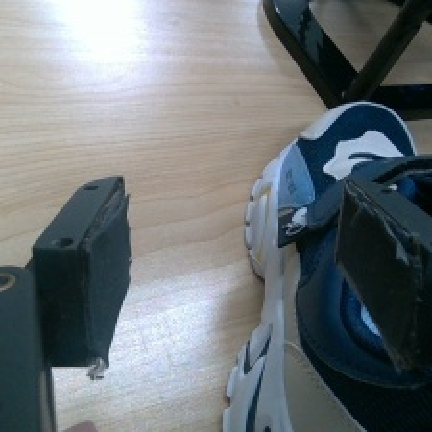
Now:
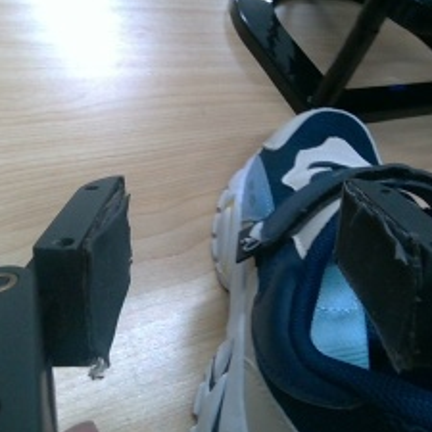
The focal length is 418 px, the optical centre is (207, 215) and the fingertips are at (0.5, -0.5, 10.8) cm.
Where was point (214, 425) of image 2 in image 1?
[250, 407]
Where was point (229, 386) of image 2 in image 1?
[267, 369]
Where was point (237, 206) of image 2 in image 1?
[273, 194]
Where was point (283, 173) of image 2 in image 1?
[323, 162]
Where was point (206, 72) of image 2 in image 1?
[239, 62]
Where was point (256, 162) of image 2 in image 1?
[293, 151]
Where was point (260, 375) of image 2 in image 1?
[305, 357]
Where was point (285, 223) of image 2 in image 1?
[333, 208]
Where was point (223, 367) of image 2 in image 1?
[260, 351]
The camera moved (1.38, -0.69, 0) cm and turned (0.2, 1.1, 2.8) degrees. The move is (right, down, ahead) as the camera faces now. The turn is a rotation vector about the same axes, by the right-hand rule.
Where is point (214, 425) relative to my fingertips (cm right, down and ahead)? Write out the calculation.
Match in image 1: (250, 407)
Lens distortion: small
With the camera's turn undone = (250, 407) rotated by (-0.2, -1.1, -2.8) degrees = (251, 406)
Parallax in x = 251 - 214 = 37 px
Pixels from centre = 251 - 207 = 44 px
Depth = (focal length * move right - pixels from centre * move ahead) / parallax = (418 * 1.38 - 44 * 0) / 37 = (576.84 - 0) / 37 = 576.84 / 37 = 15.6 cm
Right of the camera = (x - centre x) * depth / focal length = (214 - 207) * 15.6 / 418 = 0.3 cm
Down from the camera = (y - centre y) * depth / focal length = (425 - 215) * 15.6 / 418 = 7.8 cm
Offset = (right, down, depth) - fingertips = (0.3, 7.8, 15.6) - (0.5, -0.5, 10.8) = (-0.2, 8.3, 4.8) cm
Between the fingers? no
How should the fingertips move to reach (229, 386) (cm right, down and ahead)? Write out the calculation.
Match in image 1: (267, 369)
Lens distortion: small
With the camera's turn undone = (267, 369) rotated by (-0.2, -1.1, -2.8) degrees = (266, 367)
Parallax in x = 266 - 229 = 37 px
Pixels from centre = 266 - 207 = 59 px
Depth = (focal length * move right - pixels from centre * move ahead) / parallax = (418 * 1.38 - 59 * 0) / 37 = (576.84 - 0) / 37 = 576.84 / 37 = 15.6 cm
Right of the camera = (x - centre x) * depth / focal length = (229 - 207) * 15.6 / 418 = 0.8 cm
Down from the camera = (y - centre y) * depth / focal length = (386 - 215) * 15.6 / 418 = 6.4 cm
Offset = (right, down, depth) - fingertips = (0.8, 6.4, 15.6) - (0.5, -0.5, 10.8) = (0.3, 6.9, 4.8) cm
Between the fingers? no
